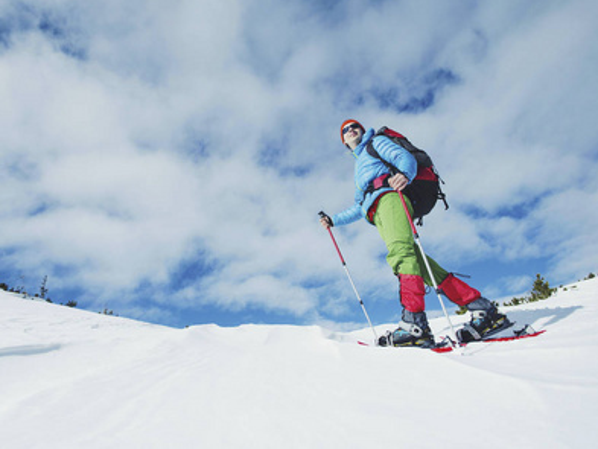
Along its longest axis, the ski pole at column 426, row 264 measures 1.02 m.
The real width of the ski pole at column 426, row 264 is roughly 0.02 m.
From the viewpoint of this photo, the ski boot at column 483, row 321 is 2.25 m away.
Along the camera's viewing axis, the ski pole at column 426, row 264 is 2.22 m out.
